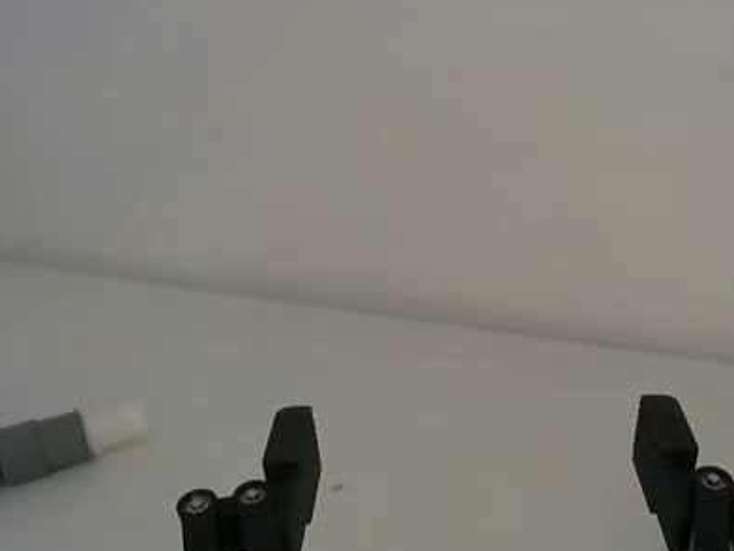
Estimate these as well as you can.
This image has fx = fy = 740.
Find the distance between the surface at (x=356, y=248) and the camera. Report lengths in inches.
18.9
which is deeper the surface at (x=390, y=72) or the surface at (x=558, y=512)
surface at (x=390, y=72)
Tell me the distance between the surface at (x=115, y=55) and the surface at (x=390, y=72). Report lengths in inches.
6.9
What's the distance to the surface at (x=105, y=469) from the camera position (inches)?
14.5
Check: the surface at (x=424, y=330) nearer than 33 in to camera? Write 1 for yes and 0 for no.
1
